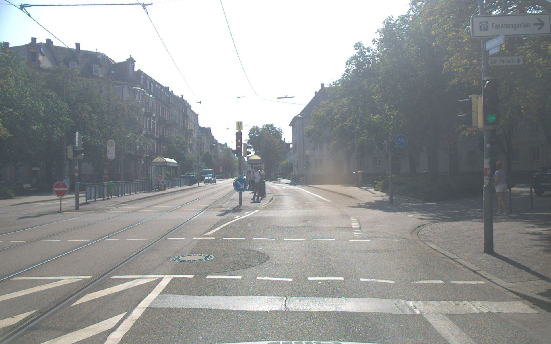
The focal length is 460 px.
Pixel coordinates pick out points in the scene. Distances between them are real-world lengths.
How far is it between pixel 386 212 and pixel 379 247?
8243 mm

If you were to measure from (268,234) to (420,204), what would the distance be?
39.1 feet

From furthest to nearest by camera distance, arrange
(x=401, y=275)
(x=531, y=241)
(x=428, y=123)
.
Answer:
1. (x=428, y=123)
2. (x=531, y=241)
3. (x=401, y=275)

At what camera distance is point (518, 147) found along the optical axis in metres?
54.0

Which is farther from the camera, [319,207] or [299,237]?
[319,207]

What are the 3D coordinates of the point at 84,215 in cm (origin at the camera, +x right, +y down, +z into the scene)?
(-779, 175, 1844)

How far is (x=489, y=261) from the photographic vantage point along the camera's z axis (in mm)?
7825

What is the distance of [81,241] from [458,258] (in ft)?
26.8

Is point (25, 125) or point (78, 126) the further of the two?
point (78, 126)

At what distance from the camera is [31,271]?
7362 millimetres

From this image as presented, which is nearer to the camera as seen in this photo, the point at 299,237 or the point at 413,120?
the point at 299,237

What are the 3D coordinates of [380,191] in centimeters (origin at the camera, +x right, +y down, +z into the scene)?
(677, 145, 3114)

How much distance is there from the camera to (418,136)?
28752 mm

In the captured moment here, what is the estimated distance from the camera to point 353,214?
1671 cm

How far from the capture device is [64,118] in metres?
40.2

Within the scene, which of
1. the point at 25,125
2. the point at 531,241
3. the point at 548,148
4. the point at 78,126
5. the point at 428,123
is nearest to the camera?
the point at 531,241

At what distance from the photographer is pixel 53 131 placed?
126ft

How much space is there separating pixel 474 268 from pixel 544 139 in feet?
164

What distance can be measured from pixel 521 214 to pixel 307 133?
56.6m

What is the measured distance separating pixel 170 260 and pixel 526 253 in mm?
6309

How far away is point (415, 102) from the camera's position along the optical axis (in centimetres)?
2619

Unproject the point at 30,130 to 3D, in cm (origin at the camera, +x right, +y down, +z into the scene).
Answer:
(-2116, -316, 3929)

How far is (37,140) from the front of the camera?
40.5m
